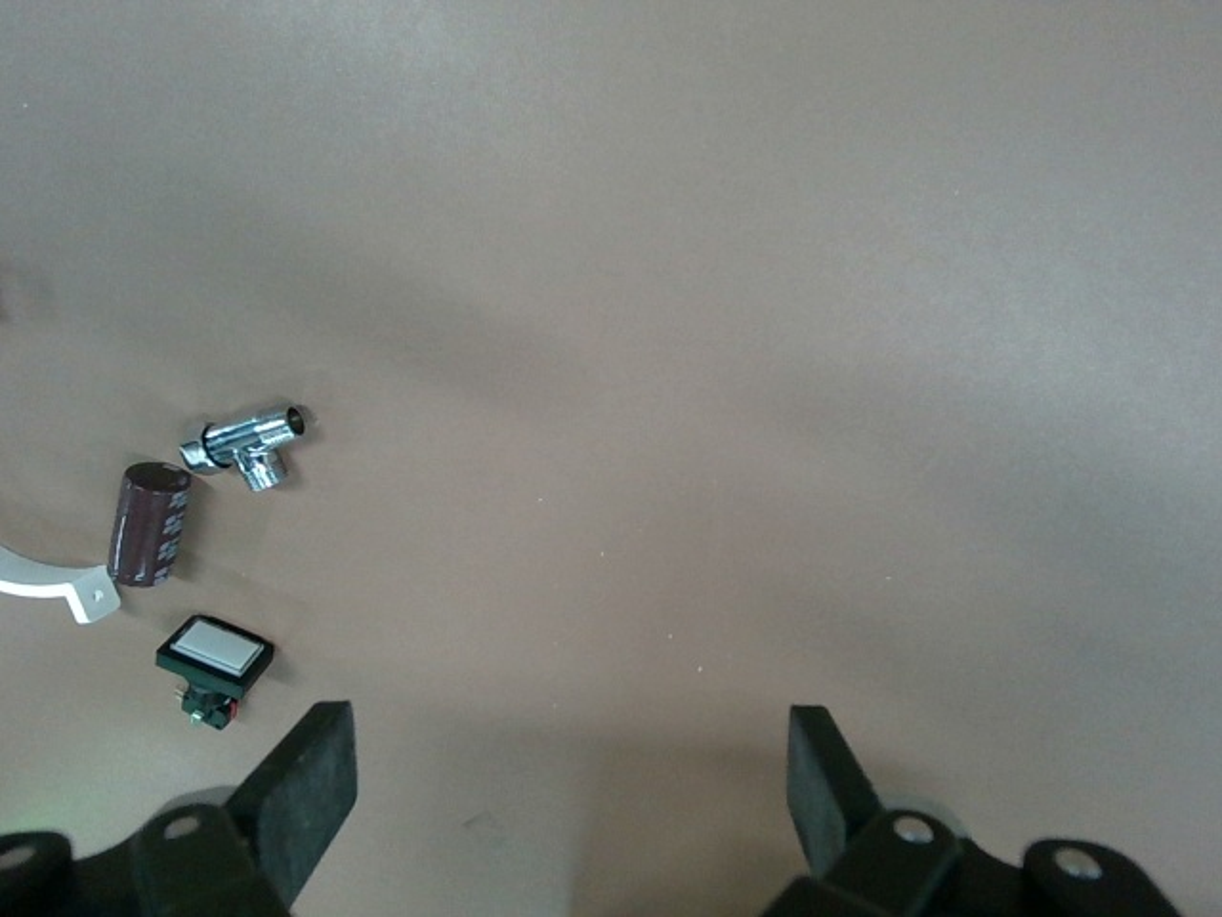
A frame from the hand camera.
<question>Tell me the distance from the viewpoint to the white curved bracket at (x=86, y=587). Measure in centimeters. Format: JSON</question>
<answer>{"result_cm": 40.0}</answer>
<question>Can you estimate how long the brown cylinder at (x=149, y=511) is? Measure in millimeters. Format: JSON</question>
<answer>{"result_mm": 65}</answer>
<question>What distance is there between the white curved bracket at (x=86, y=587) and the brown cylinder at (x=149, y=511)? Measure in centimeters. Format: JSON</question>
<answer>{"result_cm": 7.4}</answer>
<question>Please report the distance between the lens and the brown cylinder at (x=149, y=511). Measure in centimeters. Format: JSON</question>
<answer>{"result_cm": 37.2}</answer>
